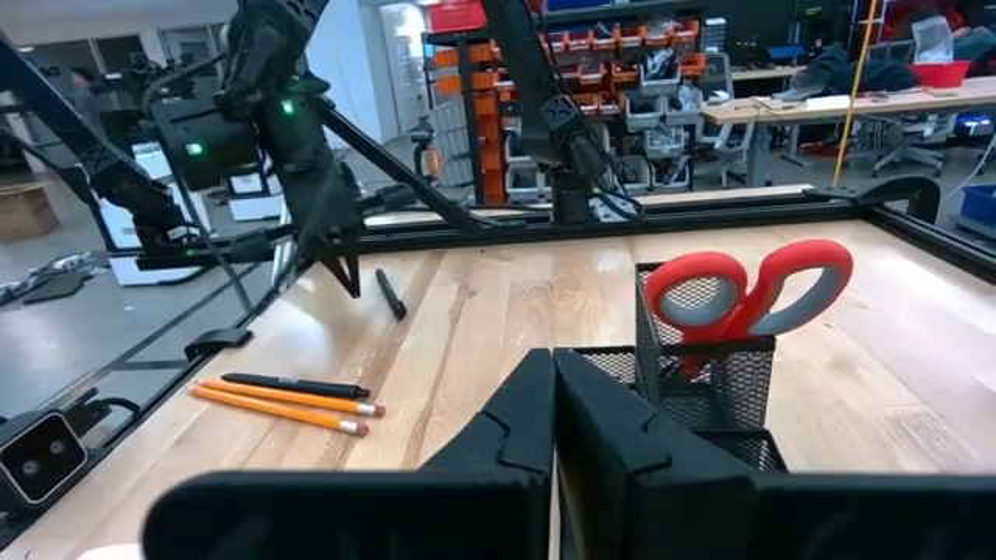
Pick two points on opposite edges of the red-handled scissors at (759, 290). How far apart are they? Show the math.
Physical size ≈ 7.2 cm
Edges: (649, 303), (848, 281)
Size in pixels = √((848 - 649)² + (303 - 281)²) = 200 px
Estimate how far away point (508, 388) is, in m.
0.083
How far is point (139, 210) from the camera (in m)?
0.692
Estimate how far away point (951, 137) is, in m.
3.520
